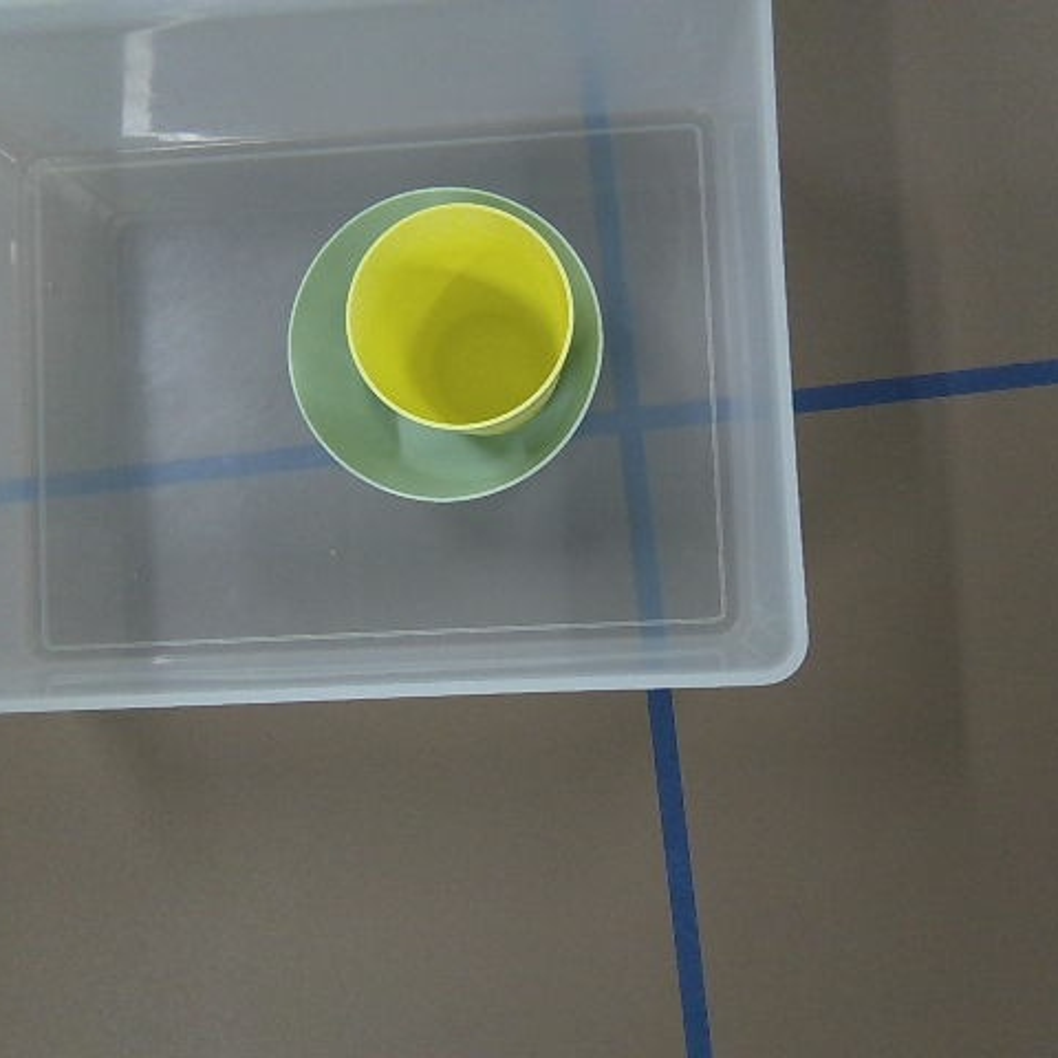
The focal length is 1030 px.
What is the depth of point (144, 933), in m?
0.424
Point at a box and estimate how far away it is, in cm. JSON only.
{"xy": [779, 441], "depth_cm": 32.5}
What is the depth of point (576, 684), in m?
0.318
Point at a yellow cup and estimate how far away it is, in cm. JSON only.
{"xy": [461, 316], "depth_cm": 41.6}
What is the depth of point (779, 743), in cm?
41.4
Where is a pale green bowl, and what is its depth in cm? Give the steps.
Location: (448, 463)
Opposite edges: (289, 344), (602, 344)
Apparent size = 602 - 289 = 313 px
True size ~ 11.8 cm
Distance = focal length * true size / apparent size = 1030 * 11.8 / 313 = 38.8 cm
